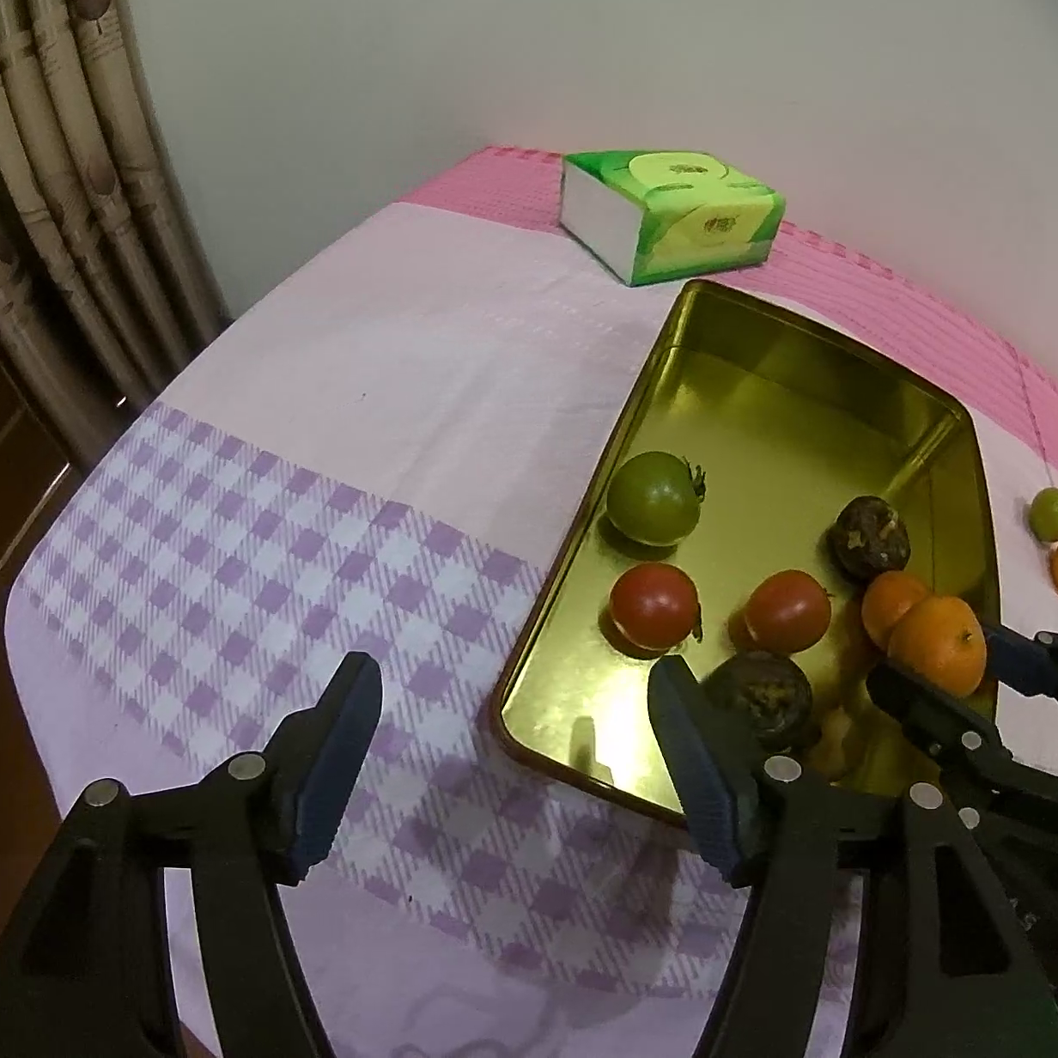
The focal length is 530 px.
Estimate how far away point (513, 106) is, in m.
0.405
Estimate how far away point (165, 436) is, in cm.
24.3
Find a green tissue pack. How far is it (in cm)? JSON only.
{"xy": [659, 215], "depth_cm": 26.3}
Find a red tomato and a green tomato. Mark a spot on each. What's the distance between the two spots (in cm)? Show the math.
Red tomato: pixel (654, 602), depth ≈ 17.2 cm
Green tomato: pixel (654, 494), depth ≈ 19.0 cm
Gap across the image ≈ 3.7 cm
Depth gap = 19.0 - 17.2 = 1.8 cm
Total distance = √(gap across the image² + depth gap²) = √(3.7² + 1.8²) = 4.1 cm
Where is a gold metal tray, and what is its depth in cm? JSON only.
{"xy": [798, 420], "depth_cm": 25.1}
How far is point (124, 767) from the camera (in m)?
0.157
